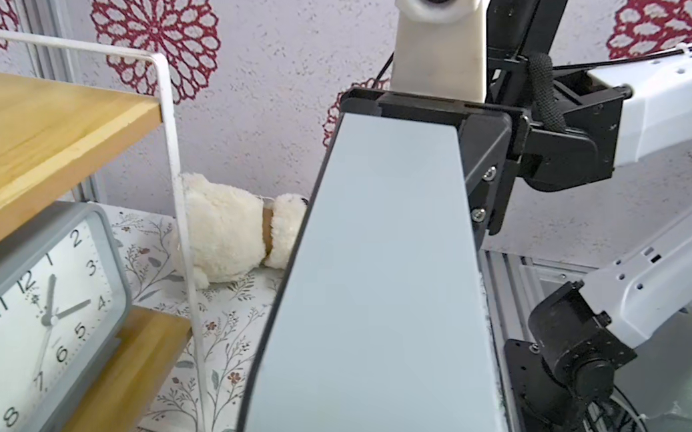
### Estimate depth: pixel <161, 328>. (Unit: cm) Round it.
35 centimeters

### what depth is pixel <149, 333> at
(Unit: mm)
346 millimeters

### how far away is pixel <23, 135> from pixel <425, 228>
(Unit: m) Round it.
0.20 meters

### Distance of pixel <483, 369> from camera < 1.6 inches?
No

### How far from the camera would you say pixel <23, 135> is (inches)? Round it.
8 inches

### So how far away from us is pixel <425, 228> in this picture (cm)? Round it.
10 centimeters

